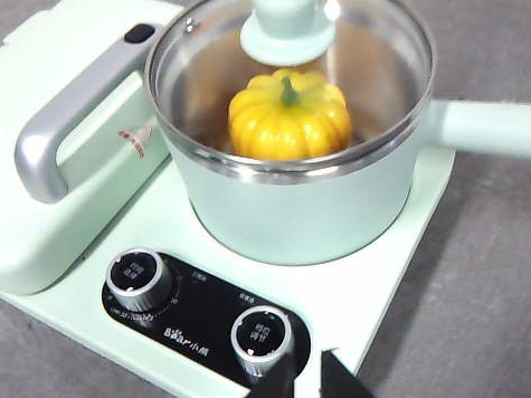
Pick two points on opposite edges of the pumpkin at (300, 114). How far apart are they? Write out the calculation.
Real span ~ 7.7 cm
Edge pixels: (228, 114), (349, 114)
Span in the image = 349 - 228 = 121 px
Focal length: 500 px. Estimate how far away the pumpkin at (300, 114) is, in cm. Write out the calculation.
Distance from the camera = focal length * real span / span in the image = 500 * 7.7 / 121 = 31.8 cm
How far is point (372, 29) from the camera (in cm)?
29.5
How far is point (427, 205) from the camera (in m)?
0.331
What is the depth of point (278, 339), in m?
0.268
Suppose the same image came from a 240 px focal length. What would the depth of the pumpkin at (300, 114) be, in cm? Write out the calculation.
Distance from the camera = focal length * real span / span in the image = 240 * 7.7 / 121 = 15.3 cm
